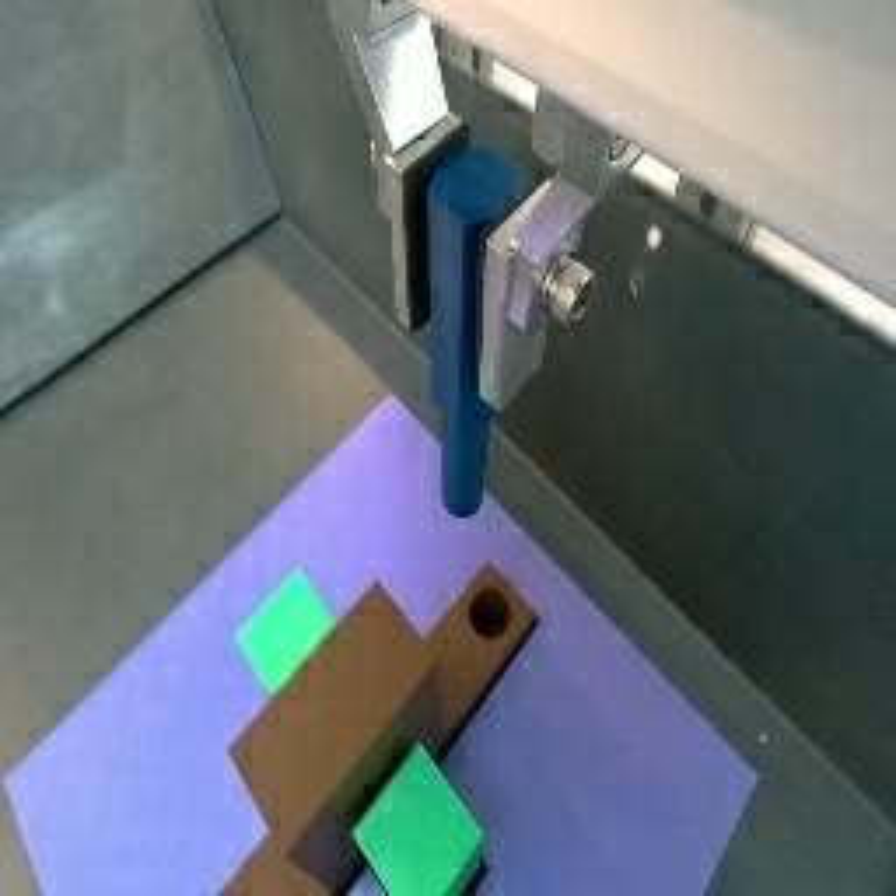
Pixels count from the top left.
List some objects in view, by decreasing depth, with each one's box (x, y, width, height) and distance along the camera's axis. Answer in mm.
brown block: [427, 564, 112, 192]; 266 mm
purple sheet: [7, 399, 749, 497]; 229 mm
green block: [238, 574, 98, 122]; 206 mm
green block: [354, 746, 129, 150]; 174 mm
brown block: [231, 584, 210, 305]; 162 mm

